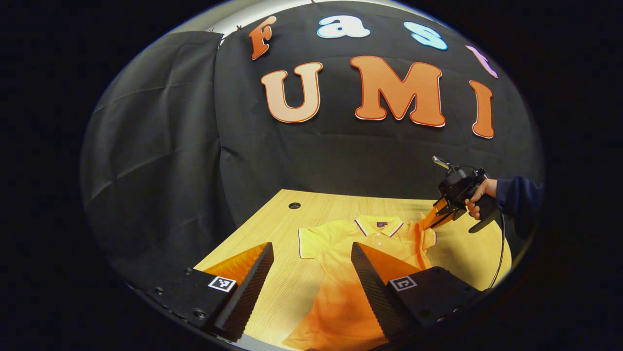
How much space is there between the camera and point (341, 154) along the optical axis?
0.650m

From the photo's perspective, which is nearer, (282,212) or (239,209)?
(282,212)

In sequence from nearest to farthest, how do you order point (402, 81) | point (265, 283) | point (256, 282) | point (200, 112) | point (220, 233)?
point (256, 282) < point (265, 283) < point (402, 81) < point (200, 112) < point (220, 233)

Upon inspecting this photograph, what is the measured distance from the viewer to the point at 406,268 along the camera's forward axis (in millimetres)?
84

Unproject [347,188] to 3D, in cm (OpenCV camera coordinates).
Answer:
(17.3, 5.1, 73.9)

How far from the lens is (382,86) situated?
43.6 cm

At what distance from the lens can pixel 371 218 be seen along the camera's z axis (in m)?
0.554

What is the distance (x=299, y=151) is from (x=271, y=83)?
0.397 m

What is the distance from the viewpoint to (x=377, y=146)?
1.895 ft

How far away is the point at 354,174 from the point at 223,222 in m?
0.790

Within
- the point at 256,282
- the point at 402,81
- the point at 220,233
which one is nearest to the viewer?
the point at 256,282

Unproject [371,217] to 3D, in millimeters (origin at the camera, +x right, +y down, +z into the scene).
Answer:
(235, 169, 560)

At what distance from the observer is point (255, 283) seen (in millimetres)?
85

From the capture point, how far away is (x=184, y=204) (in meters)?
0.562

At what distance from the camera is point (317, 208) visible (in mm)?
676

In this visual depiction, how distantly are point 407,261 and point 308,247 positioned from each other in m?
0.308

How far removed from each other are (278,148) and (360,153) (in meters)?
0.388

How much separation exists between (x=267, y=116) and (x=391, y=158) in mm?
599

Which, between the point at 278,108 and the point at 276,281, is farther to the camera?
the point at 278,108

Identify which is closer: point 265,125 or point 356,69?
point 356,69

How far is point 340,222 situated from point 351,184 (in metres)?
0.234

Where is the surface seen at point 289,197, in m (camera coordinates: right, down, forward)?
(-0.114, 0.108, 0.790)

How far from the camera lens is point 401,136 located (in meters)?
0.519
